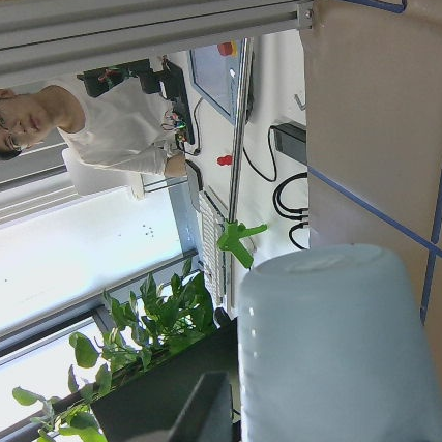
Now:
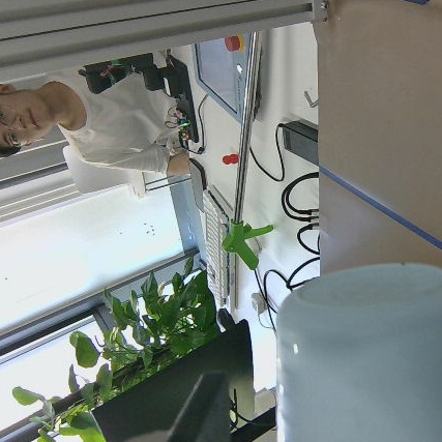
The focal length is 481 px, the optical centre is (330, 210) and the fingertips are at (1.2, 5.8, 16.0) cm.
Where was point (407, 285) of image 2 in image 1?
[347, 259]
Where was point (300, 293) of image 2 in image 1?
[258, 268]
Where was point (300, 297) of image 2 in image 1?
[258, 271]
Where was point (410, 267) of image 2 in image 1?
[357, 247]
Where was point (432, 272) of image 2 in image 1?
[371, 249]
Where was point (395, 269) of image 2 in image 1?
[344, 248]
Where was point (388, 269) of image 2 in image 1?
[338, 249]
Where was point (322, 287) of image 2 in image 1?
[278, 263]
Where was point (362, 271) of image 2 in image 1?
[315, 255]
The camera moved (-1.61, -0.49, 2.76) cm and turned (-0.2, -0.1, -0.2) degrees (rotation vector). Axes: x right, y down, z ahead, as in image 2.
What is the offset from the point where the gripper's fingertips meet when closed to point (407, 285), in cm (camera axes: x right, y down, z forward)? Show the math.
In image 1: (347, 259)
Lens distortion: small
Without the rotation = (347, 259) rotated by (0.2, 0.1, 0.2) degrees = (348, 257)
Disparity in x = 348 - 407 = -59 px
Pixels from centre = 348 - 330 = 18 px
Depth = (focal length * move right - pixels from centre * move ahead) / disparity = (481 * (-1.61) - 18 * 2.76) / (-59) = (-774.41 - 49.68) / (-59) = -824.09 / (-59) = 14.0 cm
Right of the camera = (x - centre x) * depth / focal length = (407 - 330) * 14.0 / 481 = 2.2 cm
Down from the camera = (y - centre y) * depth / focal length = (285 - 210) * 14.0 / 481 = 2.2 cm
Offset = (right, down, depth) - fingertips = (2.2, 2.2, 14.0) - (1.2, 5.8, 16.0) = (1.0, -3.6, -2.0) cm
Between the fingers? no
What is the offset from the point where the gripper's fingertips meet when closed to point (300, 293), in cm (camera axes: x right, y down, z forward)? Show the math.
In image 1: (258, 268)
Lens distortion: small
Without the rotation = (258, 268) rotated by (0.2, 0.1, 0.2) degrees = (259, 266)
Disparity in x = 259 - 300 = -41 px
Pixels from centre = 259 - 330 = -71 px
Depth = (focal length * move right - pixels from centre * move ahead) / disparity = (481 * (-1.61) - (-71) * 2.76) / (-41) = (-774.41 - (-195.96)) / (-41) = -578.45 / (-41) = 14.1 cm
Right of the camera = (x - centre x) * depth / focal length = (300 - 330) * 14.1 / 481 = -0.9 cm
Down from the camera = (y - centre y) * depth / focal length = (293 - 210) * 14.1 / 481 = 2.4 cm
Offset = (right, down, depth) - fingertips = (-0.9, 2.4, 14.1) - (1.2, 5.8, 16.0) = (-2.1, -3.4, -1.9) cm
Between the fingers? no
